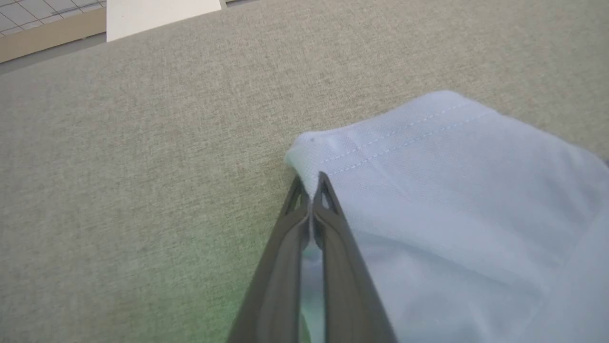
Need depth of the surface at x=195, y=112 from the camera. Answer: About 11.8 cm.
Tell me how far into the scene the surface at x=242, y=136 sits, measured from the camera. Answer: I'd estimate 11.3 cm.
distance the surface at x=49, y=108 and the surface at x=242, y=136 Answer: About 11.5 cm, straight-line.
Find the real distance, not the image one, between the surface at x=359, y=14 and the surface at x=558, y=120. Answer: They're about 12.4 cm apart.
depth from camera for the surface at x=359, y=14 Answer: Looks like 14.1 cm.
